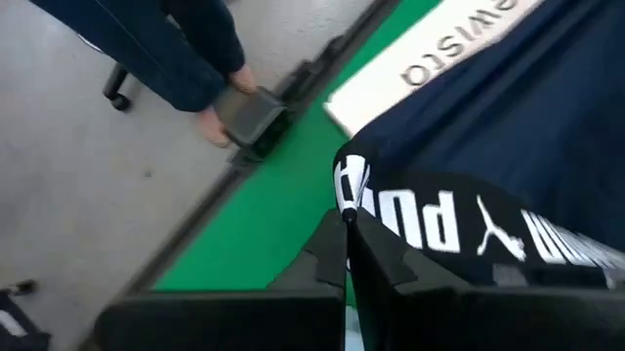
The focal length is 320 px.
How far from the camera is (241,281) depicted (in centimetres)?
26.7

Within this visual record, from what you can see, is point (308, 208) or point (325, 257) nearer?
point (325, 257)

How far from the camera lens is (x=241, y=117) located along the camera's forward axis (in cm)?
23.4

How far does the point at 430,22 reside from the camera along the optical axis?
0.28 meters

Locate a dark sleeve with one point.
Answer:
(186, 82)

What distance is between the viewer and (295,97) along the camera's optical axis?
0.911 ft

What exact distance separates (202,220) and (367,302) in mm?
228

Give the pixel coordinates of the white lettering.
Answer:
(430, 219)

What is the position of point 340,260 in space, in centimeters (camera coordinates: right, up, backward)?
(0.7, -1.8, -6.9)

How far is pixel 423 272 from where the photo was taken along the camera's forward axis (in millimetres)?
64

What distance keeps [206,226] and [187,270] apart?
1.59 inches

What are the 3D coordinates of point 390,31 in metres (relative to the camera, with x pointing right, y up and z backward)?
(0.073, 0.132, -0.290)

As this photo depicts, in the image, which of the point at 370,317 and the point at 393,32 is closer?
the point at 370,317

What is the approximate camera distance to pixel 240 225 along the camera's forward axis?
0.900 ft

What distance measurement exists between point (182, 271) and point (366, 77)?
23.3 centimetres

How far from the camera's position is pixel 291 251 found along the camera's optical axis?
267 millimetres

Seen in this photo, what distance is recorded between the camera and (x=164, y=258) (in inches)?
10.89

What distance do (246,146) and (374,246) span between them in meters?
0.17
